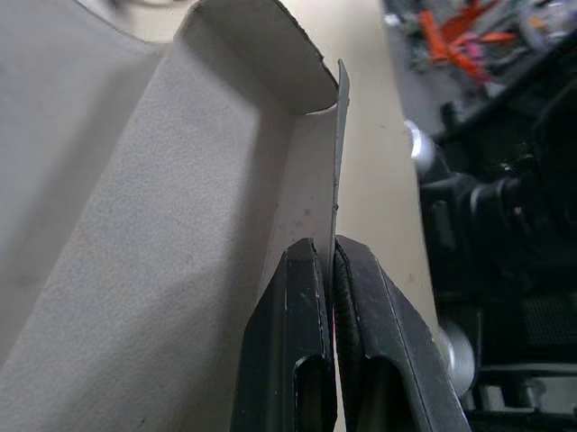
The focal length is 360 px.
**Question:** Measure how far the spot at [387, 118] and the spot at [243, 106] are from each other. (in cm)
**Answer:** roughly 12.1 cm

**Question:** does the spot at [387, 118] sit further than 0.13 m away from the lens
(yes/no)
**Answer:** yes

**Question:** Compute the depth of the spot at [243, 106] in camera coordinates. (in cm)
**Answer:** roughly 13.8 cm

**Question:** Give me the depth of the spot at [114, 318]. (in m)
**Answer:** roughly 0.088 m

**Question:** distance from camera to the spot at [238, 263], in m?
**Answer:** roughly 0.116 m

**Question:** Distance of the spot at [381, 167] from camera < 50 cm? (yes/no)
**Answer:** yes

